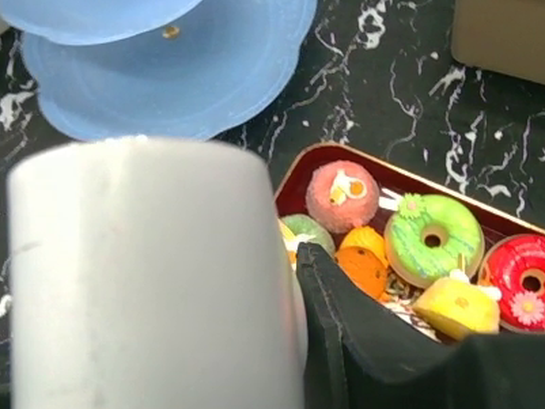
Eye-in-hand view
[request] How far from the dark red tray at (502, 226) is the green donut at (434, 234)?
[reply] My estimate is 4.9 centimetres.
[request] Looking at the picture, what's the actual width of the green donut at (434, 234)?
[reply] Just about 6.6 centimetres.
[request] depth from camera for the green donut at (434, 234)
[reply] It's about 43.0 centimetres away.
